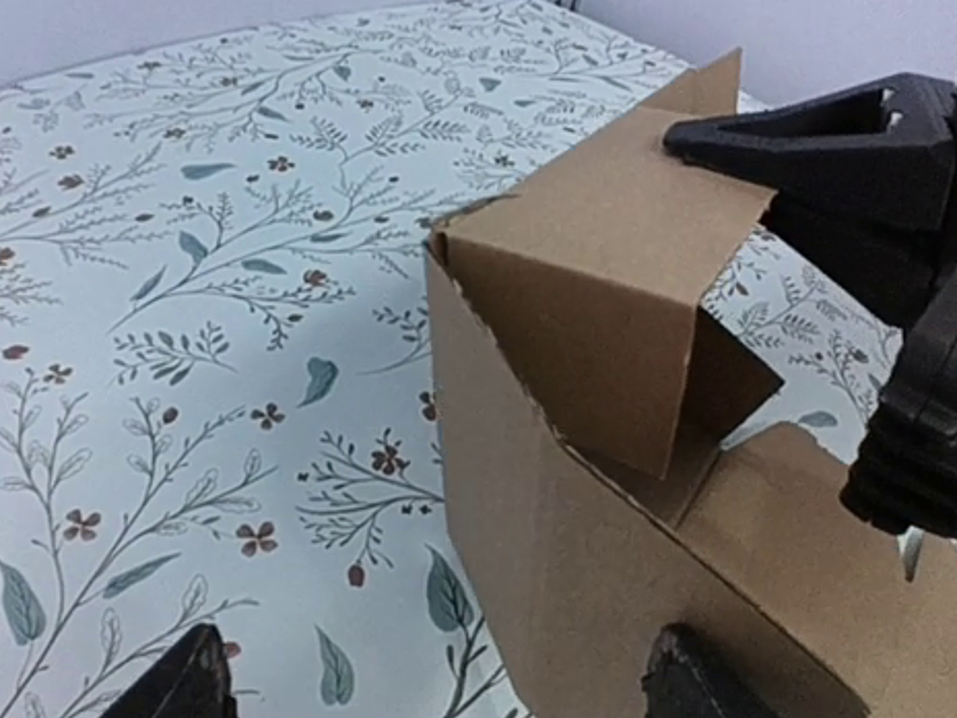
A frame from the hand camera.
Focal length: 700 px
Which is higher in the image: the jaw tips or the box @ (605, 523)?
The box @ (605, 523).
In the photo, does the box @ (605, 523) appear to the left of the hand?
Nope.
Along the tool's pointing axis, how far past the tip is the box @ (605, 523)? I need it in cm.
1.6 cm.
